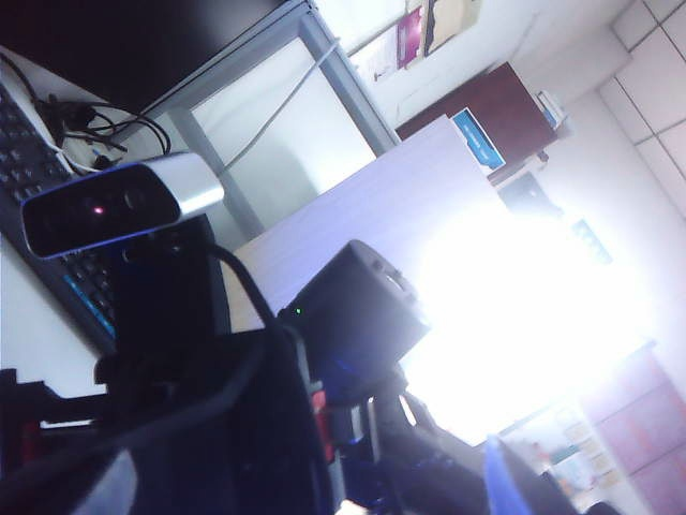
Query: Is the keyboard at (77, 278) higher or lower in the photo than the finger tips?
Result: The keyboard at (77, 278) is higher in the photo.
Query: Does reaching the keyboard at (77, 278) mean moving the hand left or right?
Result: Going by the photo, left.
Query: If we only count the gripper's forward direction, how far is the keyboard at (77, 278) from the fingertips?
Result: Close to 31.8 cm.
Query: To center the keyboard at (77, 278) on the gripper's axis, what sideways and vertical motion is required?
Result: The gripper should go 24.6 cm left and 15.4 cm down.
